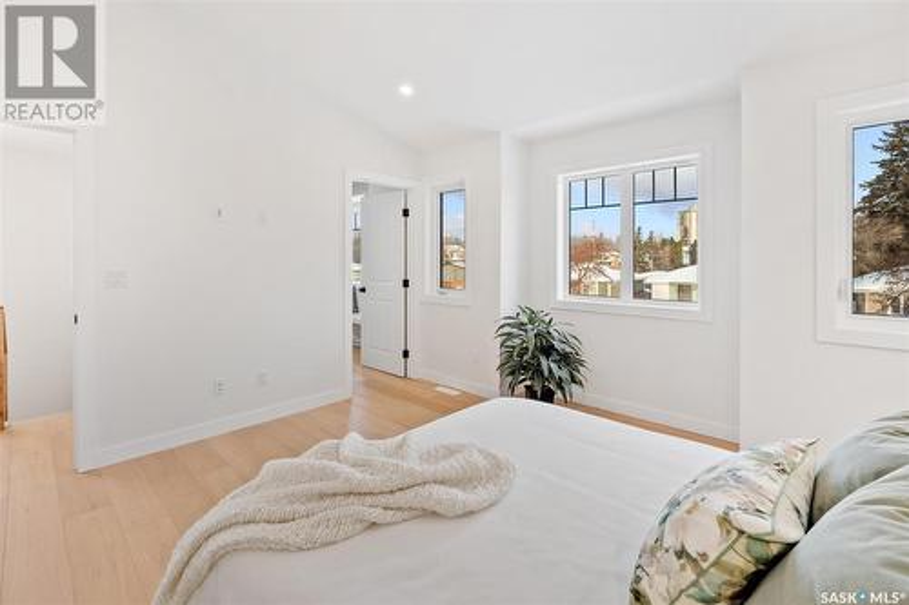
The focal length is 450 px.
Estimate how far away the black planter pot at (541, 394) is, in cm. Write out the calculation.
Opposite edges: (524, 391), (555, 395)
Real span ≈ 24.5 cm
Span in pixels = √((555 − 524)² + (395 − 391)²) = 31 px
Depth = focal length × real span / span in pixels = 450 × 24.5 / 31 = 355.6 cm
